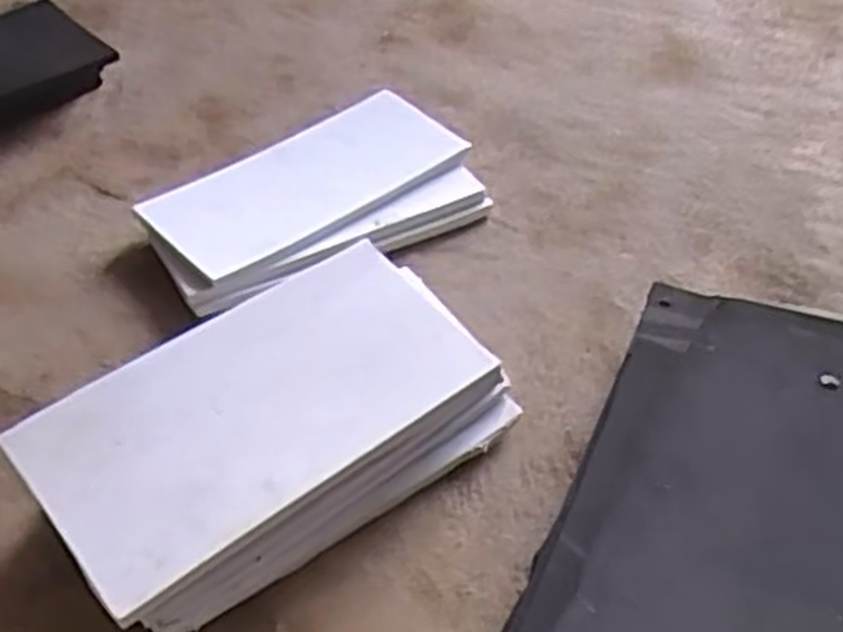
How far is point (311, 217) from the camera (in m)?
0.791
